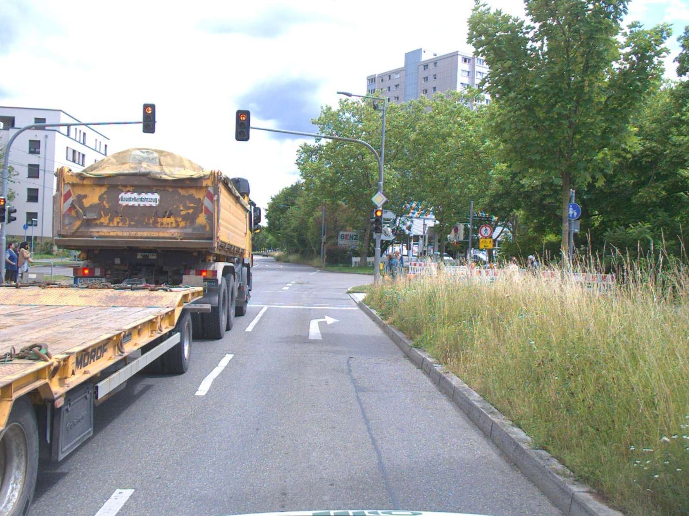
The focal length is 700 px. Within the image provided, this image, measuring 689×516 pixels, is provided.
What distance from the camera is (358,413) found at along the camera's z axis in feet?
21.8

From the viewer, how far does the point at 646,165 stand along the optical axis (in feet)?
95.9

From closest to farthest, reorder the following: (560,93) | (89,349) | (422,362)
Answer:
(89,349) < (422,362) < (560,93)

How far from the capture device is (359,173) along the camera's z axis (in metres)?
59.1

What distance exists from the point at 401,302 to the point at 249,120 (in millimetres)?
11732

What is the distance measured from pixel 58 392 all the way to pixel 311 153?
5782cm

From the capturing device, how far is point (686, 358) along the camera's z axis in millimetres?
5272

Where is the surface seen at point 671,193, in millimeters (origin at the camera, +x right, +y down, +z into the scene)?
(13938, -2638, 29910)

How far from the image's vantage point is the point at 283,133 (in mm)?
24717

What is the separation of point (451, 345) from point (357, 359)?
1670 mm

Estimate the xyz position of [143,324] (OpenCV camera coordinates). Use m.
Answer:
(-1.71, 0.54, 5.88)

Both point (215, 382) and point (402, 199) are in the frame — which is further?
point (402, 199)

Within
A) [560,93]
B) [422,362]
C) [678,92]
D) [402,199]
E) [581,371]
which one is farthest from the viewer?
[402,199]

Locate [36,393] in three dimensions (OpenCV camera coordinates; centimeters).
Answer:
(-166, 70, 372)

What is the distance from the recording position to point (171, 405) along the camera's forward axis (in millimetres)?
6890

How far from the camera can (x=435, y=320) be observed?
11386mm

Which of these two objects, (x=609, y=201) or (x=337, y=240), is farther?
(x=337, y=240)

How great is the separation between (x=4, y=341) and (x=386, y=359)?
6.74m

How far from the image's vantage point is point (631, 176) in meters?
28.3

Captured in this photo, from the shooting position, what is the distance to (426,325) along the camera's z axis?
11.2 meters

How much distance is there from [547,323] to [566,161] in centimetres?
615

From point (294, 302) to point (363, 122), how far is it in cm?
4076
